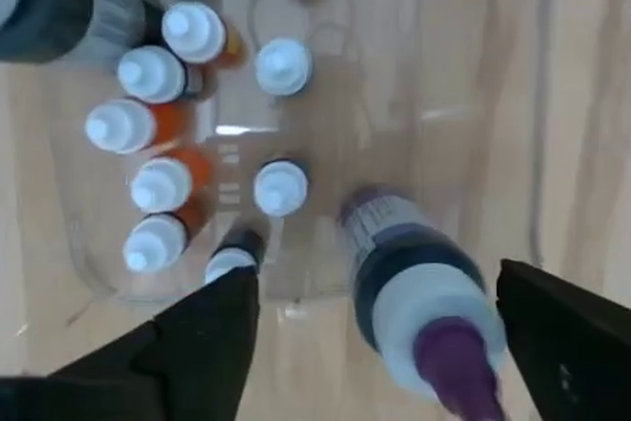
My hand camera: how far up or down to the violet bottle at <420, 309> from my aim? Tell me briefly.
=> 0.2 cm down.
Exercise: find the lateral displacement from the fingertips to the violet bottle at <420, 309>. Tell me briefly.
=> Should be 0.9 cm right.
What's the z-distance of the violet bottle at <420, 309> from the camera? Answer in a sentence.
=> The depth is 9.9 cm.
